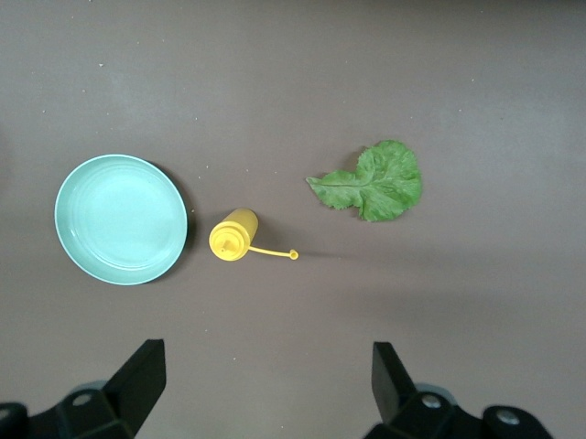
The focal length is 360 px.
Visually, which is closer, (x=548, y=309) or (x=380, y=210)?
(x=380, y=210)

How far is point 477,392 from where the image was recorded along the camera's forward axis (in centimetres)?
59.6

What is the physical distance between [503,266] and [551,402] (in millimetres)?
263

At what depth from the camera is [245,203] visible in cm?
54.4

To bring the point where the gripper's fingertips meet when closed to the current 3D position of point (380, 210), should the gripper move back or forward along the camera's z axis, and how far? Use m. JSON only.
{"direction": "forward", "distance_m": 0.363}

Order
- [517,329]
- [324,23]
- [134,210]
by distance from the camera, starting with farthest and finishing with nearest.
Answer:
[517,329] > [134,210] > [324,23]

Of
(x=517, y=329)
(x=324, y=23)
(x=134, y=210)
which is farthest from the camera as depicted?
(x=517, y=329)

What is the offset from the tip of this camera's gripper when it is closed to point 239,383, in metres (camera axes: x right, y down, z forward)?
(-0.083, 0.216, 0.433)

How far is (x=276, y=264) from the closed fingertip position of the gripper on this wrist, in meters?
0.397

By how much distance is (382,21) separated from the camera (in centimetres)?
49.8

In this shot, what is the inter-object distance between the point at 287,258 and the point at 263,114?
0.725 ft

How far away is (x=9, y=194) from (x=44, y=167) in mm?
72

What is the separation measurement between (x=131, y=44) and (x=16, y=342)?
51.8cm

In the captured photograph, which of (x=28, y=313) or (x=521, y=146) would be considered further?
(x=28, y=313)

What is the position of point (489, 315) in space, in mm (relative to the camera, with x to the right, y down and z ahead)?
(316, 153, 572)

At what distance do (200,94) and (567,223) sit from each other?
0.594 meters

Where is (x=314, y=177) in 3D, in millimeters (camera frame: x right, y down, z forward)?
(29, -65, 536)

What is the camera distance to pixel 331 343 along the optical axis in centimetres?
58.2

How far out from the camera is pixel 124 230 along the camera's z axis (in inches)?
21.50

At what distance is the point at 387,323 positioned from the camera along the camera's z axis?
576mm

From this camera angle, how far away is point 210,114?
1.709ft

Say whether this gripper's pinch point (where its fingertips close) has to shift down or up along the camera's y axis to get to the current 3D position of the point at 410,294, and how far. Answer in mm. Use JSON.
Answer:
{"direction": "down", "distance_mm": 59}

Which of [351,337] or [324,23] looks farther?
[351,337]

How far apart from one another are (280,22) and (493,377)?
2.153 feet

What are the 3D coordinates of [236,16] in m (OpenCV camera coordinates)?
(-0.083, -0.289, 0.498)

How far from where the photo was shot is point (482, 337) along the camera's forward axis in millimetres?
579

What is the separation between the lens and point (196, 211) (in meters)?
0.546
